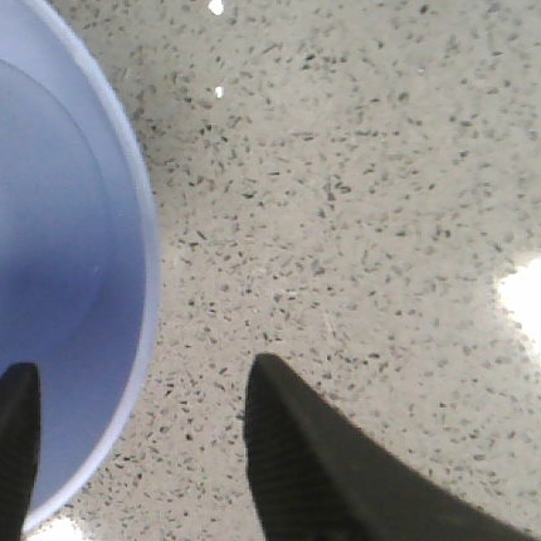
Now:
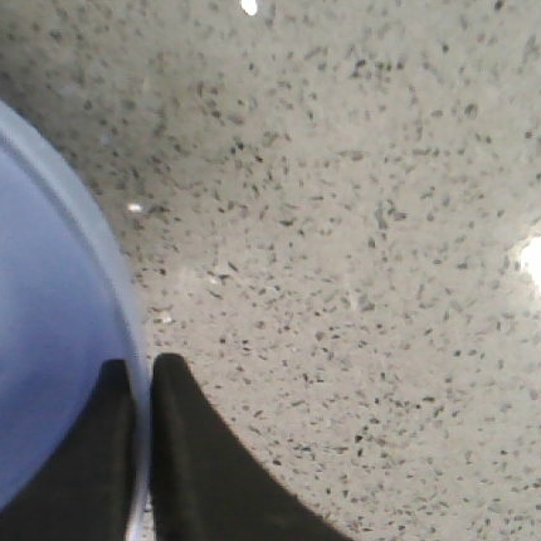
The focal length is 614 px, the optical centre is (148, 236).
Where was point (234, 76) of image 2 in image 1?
[203, 66]
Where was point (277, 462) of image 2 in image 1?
[240, 417]
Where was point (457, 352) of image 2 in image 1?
[398, 312]
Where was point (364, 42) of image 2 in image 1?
[313, 39]
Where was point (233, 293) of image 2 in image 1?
[201, 259]
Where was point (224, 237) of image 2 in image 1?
[194, 208]
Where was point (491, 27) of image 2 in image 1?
[418, 27]
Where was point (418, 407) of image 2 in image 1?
[365, 363]
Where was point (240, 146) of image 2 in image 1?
[208, 127]
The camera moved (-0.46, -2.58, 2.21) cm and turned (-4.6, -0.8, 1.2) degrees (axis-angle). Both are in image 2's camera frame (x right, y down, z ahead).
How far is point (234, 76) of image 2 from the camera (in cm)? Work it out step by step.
In image 1: (203, 66)
Lens distortion: small
Corrected for the turn = (203, 66) rotated by (4.6, 0.8, -1.2) degrees = (209, 10)
Parallax in y = 10 - 76 = -66 px
Pixels from centre = 10 - 236 = -226 px
Depth = (focal length * move down - pixels from centre * move ahead) / parallax = (614 * (-2.58) - (-226) * 2.21) / (-66) = (-1584.12 - (-499.46)) / (-66) = -1084.66 / (-66) = 16.4 cm
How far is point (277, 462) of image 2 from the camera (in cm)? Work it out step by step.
In image 1: (240, 417)
Lens distortion: small
Corrected for the turn = (240, 417) rotated by (4.6, 0.8, -1.2) degrees = (250, 363)
Parallax in y = 363 - 462 = -99 px
Pixels from centre = 363 - 236 = 127 px
Depth = (focal length * move down - pixels from centre * move ahead) / parallax = (614 * (-2.58) - 127 * 2.21) / (-99) = (-1584.12 - 280.67) / (-99) = -1864.79 / (-99) = 18.8 cm
